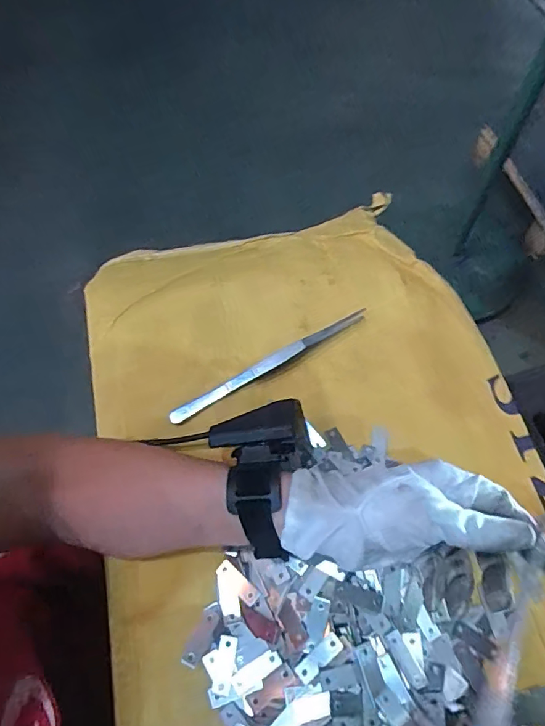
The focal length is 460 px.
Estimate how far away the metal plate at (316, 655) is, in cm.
30.7
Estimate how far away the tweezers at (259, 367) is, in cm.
39.6
